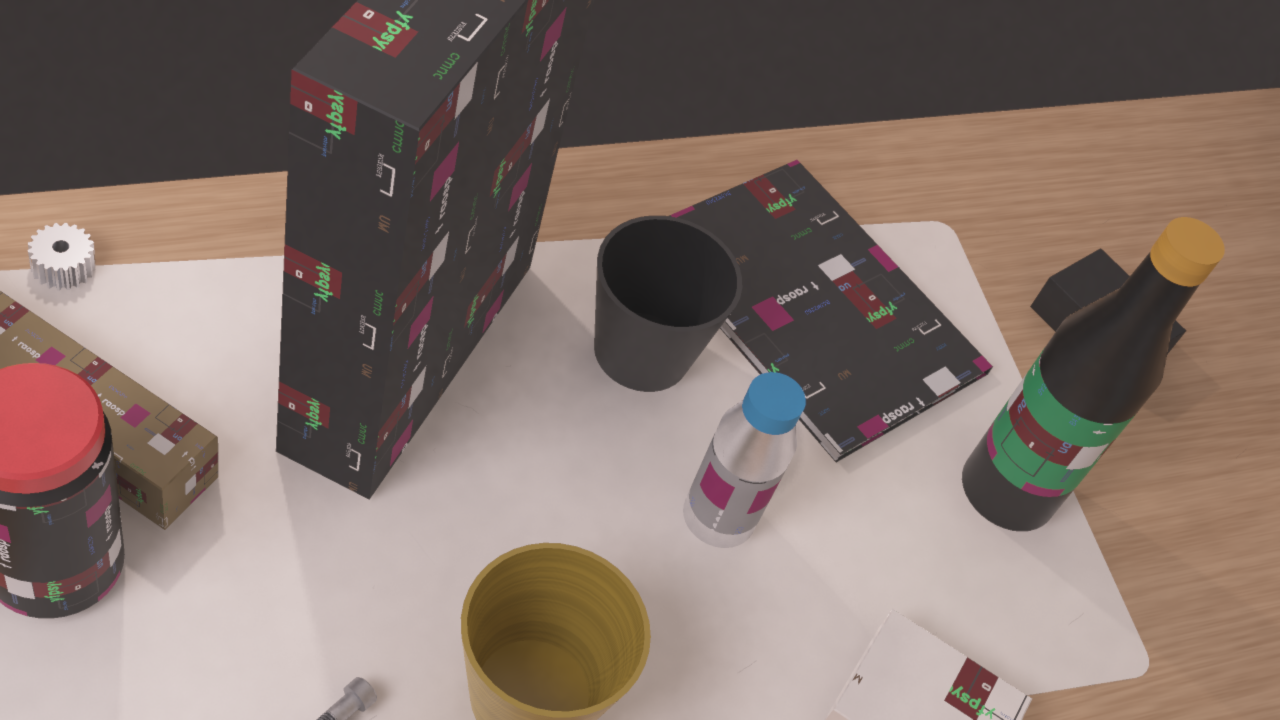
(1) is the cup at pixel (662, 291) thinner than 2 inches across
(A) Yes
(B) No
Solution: (B) No
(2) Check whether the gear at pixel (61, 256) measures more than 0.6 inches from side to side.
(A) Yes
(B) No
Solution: (A) Yes
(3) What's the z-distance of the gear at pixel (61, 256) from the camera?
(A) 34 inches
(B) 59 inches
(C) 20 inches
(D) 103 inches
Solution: (A) 34 inches
